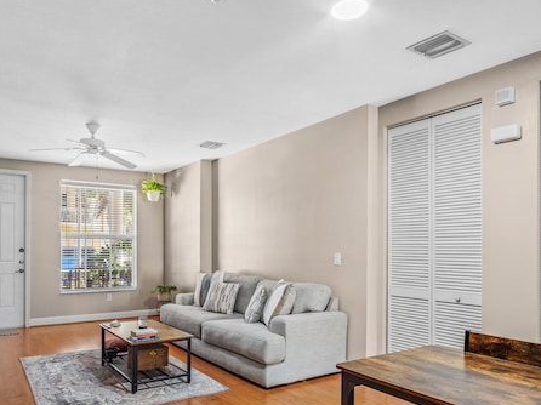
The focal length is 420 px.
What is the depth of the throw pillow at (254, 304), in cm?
448.0
